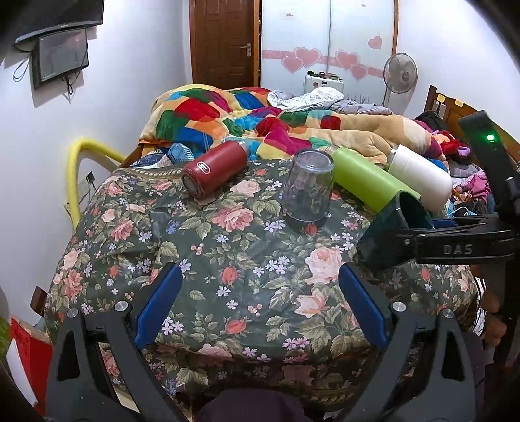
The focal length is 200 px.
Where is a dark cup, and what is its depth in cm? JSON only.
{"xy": [380, 248], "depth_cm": 17.4}
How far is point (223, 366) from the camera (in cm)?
20.5
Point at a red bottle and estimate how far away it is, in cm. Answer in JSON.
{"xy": [208, 172], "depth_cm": 28.6}
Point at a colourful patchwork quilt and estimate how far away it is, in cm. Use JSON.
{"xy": [199, 116], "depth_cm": 64.0}
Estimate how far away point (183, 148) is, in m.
0.581
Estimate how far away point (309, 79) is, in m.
1.515
